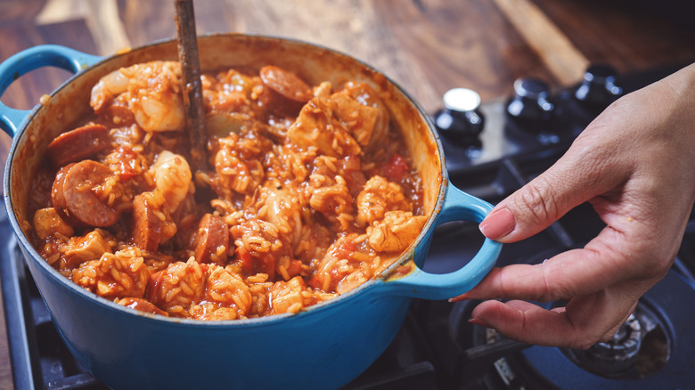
Camera distance of the sausage slice with browned edge at <84, 194>?
A. 13.1 cm
B. 45.2 cm
C. 24.3 cm
D. 7.0 cm
=> B. 45.2 cm
Camera distance of the black stove knob dial at <461, 117>?
A. 33.6 cm
B. 62.6 cm
=> B. 62.6 cm
Camera distance of the blue cast iron pot handle loop at <460, 276>?
A. 41.2 cm
B. 20.1 cm
C. 84.6 cm
=> A. 41.2 cm
